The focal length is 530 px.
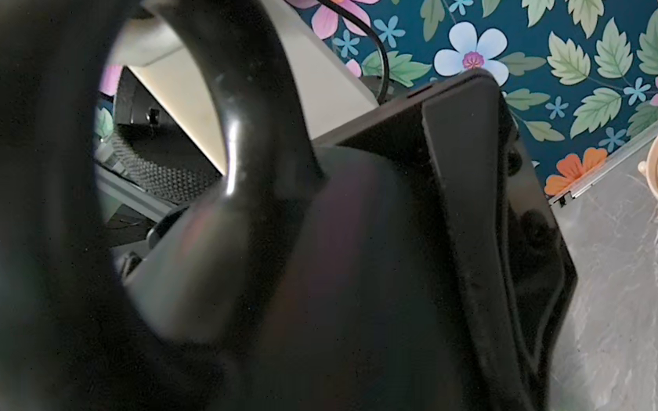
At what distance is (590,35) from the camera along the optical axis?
54.3cm

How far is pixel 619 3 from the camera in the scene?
51.6cm

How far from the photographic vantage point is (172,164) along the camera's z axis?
0.808ft

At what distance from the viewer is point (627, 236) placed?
1.592 feet

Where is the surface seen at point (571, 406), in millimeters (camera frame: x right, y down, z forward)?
(220, 175, 451)

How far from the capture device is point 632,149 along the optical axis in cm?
54.4

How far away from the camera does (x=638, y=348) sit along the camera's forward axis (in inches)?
16.49

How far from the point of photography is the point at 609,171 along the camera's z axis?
553mm

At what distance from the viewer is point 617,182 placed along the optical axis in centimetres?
53.2

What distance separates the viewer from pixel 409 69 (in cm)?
61.0

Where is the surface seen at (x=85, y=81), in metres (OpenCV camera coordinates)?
(-0.022, -0.012, 0.062)
